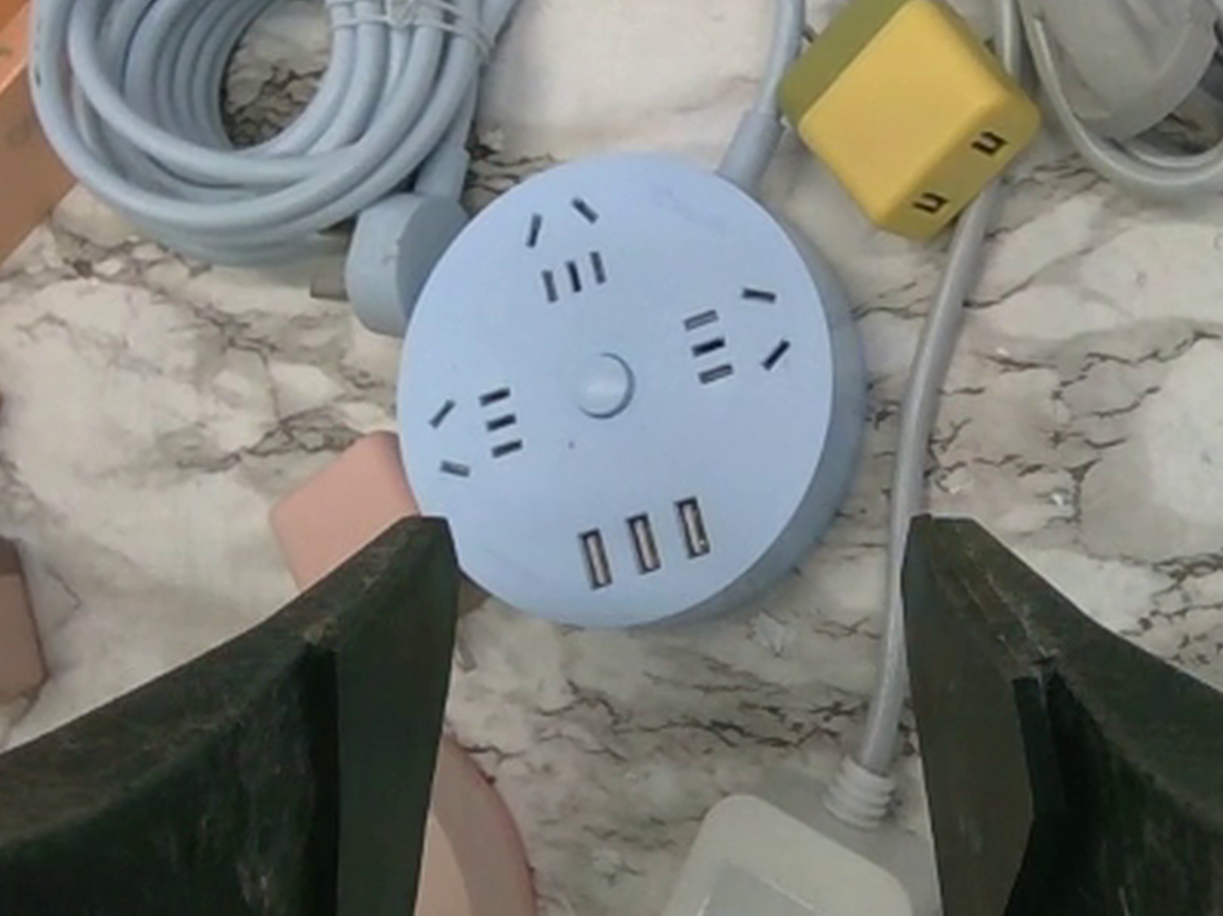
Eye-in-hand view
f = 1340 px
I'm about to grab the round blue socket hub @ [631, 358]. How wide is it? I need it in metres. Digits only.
0.110
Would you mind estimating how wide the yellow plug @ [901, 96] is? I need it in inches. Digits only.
1.9
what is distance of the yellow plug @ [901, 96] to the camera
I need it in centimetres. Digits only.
28.1
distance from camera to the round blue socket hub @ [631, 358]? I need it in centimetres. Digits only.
30.0
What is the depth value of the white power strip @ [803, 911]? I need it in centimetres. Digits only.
27.0
